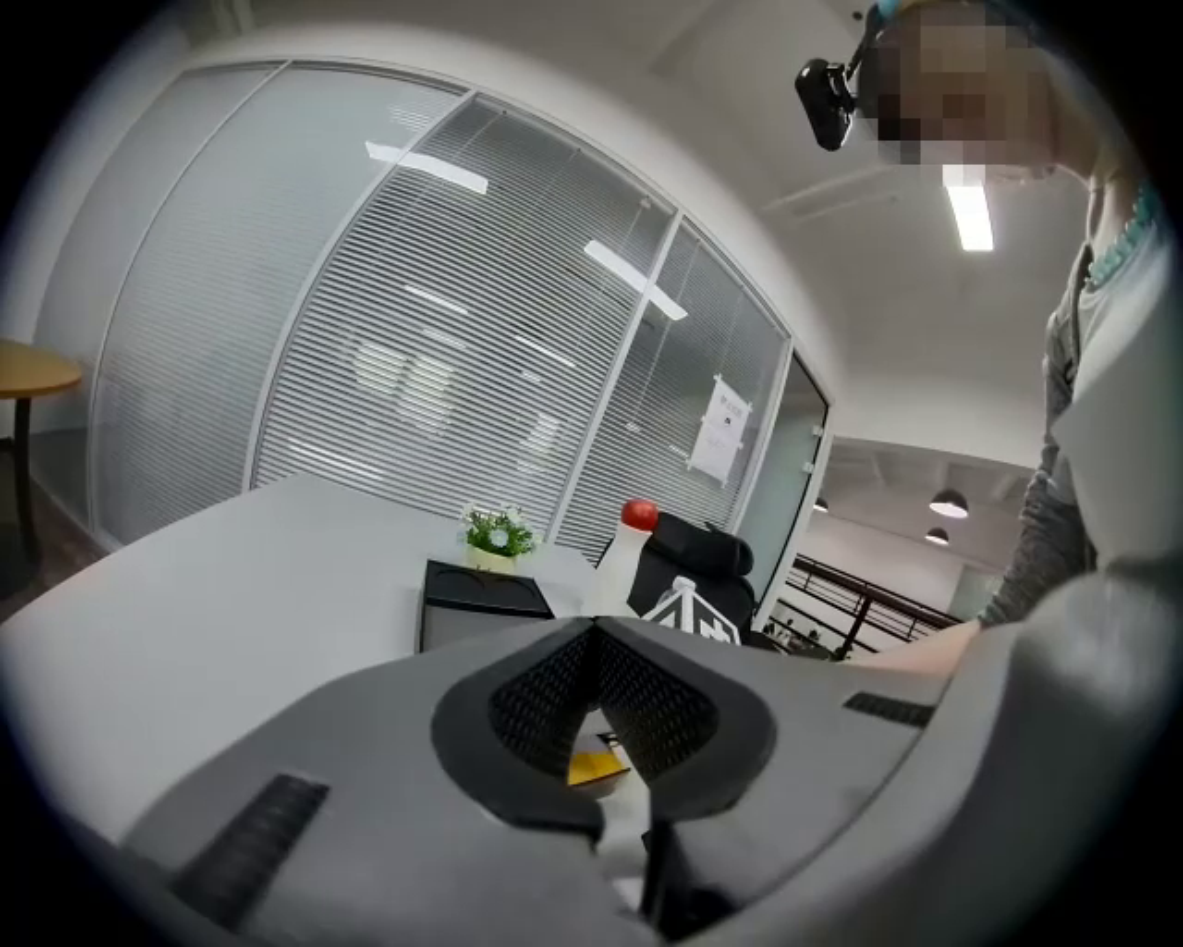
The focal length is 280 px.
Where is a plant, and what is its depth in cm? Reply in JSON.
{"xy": [503, 533], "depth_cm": 55.6}
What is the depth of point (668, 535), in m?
0.971
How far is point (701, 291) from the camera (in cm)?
121.3
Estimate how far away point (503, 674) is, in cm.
6.3
